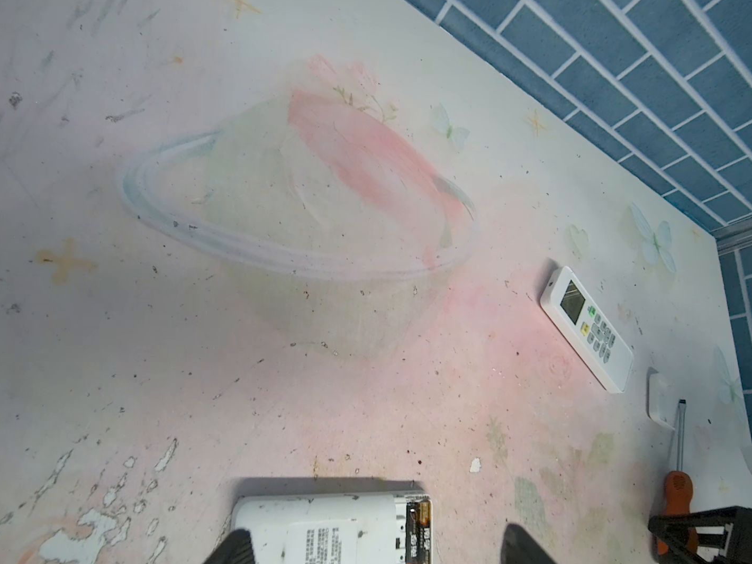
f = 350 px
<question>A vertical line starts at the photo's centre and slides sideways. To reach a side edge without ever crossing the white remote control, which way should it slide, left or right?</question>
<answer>Left.</answer>
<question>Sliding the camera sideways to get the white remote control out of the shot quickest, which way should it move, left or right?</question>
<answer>Left.</answer>
